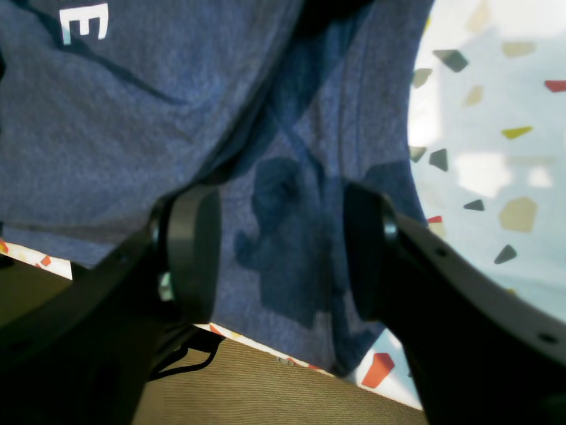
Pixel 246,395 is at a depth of 1.027 m.
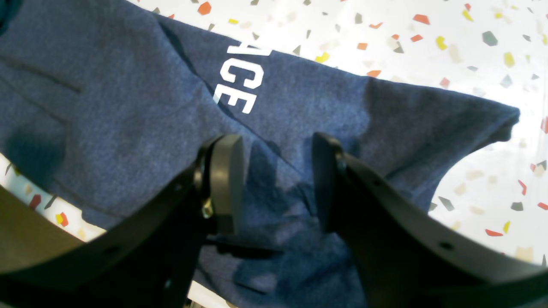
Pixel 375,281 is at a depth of 0.072 m.
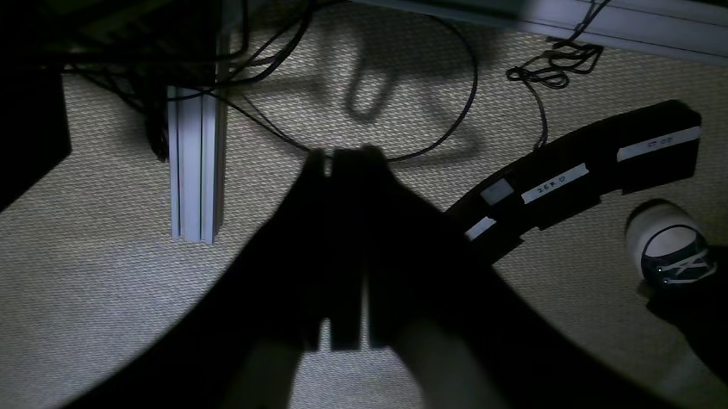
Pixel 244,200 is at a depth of 0.682 m.
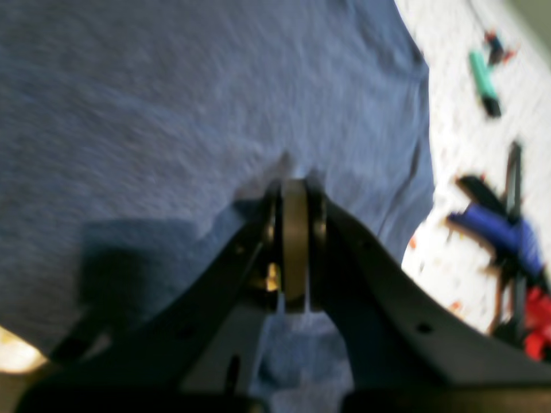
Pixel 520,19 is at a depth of 0.510 m.
